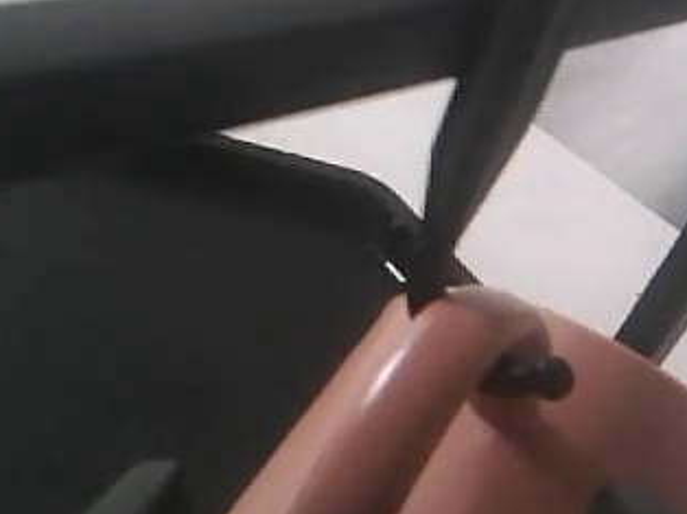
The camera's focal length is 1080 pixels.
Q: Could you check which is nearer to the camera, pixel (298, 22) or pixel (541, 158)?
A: Pixel (298, 22).
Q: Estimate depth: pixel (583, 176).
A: Approximately 66.2 centimeters.
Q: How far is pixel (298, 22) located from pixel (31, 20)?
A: Approximately 2.3 centimeters.
